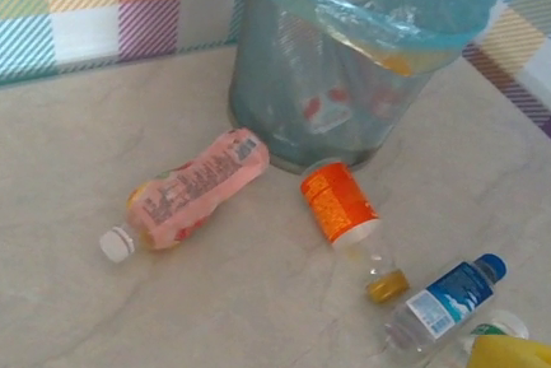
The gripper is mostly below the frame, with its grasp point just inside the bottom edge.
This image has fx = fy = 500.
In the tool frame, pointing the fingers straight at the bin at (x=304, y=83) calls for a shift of 8.4 centimeters right and 6.6 centimeters down.
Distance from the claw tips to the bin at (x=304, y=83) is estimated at 43.3 centimeters.
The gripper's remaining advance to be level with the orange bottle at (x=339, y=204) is 39.0 centimeters.
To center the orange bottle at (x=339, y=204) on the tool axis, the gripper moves 12.5 centimeters right and 18.7 centimeters down.
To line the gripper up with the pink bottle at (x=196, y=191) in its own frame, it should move 2.4 centimeters left and 16.3 centimeters down.
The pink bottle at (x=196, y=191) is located 40.8 centimeters from the end effector's fingertips.
